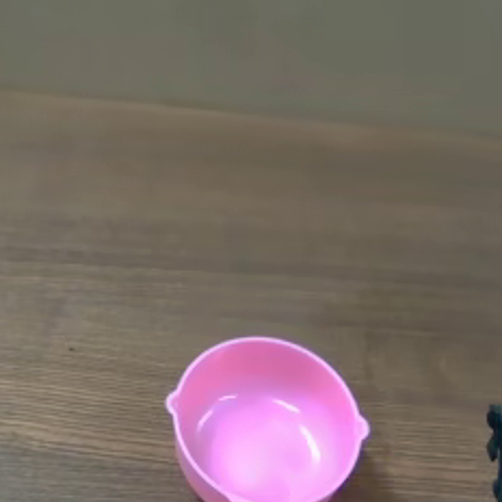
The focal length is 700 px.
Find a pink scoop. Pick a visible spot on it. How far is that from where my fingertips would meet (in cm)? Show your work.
Where the fingertips would meet: at (180, 439), depth: about 9.5 cm
Pink scoop: at (269, 425), depth: about 30.4 cm
Forward = object depth - fingertip depth = 30.4 - 9.5 = 20.9 cm
Right of the fingertips: about 3.6 cm
Down from the fingertips: about 6.8 cm
Total distance = sqrt(forward^2 + right^2 + down^2) = sqrt(20.9^2 + 3.6^2 + 6.8^2) = 22.3 cm
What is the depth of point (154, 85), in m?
0.624
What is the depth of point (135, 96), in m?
0.629
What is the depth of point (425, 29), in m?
0.585
